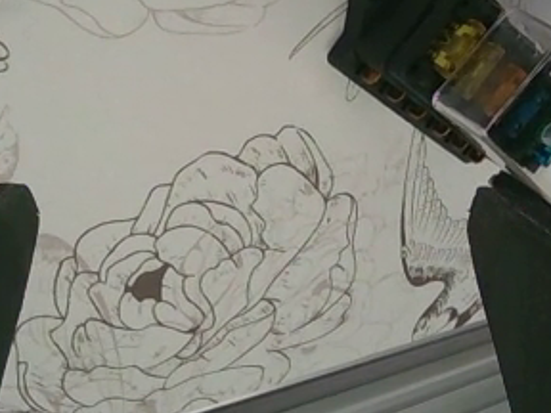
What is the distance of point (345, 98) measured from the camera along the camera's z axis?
0.838 ft

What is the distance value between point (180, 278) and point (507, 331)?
5.89 inches

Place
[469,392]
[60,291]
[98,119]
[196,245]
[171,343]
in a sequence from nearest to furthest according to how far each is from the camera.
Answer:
[98,119], [60,291], [196,245], [171,343], [469,392]

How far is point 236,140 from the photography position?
0.240 m

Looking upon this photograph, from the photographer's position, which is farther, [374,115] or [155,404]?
[155,404]

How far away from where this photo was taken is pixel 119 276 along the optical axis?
24.7cm

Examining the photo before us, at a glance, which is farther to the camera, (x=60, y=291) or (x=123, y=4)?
(x=60, y=291)

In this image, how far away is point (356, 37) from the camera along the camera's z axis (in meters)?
0.234

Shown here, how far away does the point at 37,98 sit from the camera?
0.195m

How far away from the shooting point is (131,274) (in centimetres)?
25.0

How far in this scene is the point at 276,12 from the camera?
0.219 metres

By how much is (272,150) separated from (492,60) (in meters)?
0.077

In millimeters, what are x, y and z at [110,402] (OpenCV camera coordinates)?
(-60, 70, 281)

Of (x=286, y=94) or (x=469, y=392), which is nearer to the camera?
(x=286, y=94)

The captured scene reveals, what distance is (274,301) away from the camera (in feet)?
0.980

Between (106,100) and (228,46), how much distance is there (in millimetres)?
39

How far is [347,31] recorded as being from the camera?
0.236 metres

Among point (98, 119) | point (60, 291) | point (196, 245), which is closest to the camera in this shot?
point (98, 119)

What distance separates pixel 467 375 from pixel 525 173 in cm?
20.7

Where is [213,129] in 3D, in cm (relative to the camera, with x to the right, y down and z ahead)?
(-1.9, -2.4, 23.3)

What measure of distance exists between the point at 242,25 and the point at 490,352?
28.2cm

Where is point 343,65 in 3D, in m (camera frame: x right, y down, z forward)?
(0.022, -0.046, 0.242)
